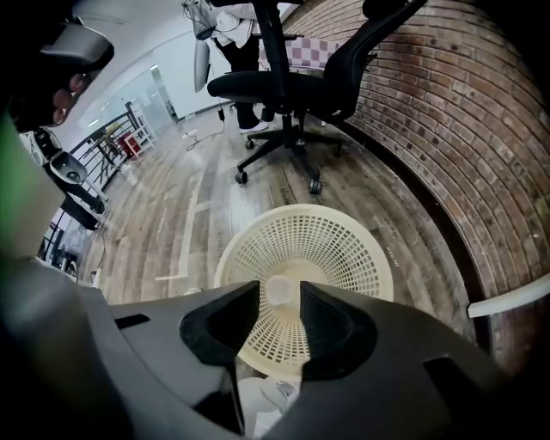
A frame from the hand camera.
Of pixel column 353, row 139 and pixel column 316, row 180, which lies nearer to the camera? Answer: pixel column 316, row 180
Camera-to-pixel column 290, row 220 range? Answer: approx. 25.5 centimetres
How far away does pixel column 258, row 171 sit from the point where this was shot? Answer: approx. 71.7 centimetres
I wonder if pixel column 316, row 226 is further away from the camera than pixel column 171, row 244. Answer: no
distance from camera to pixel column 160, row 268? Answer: approx. 44.3 centimetres
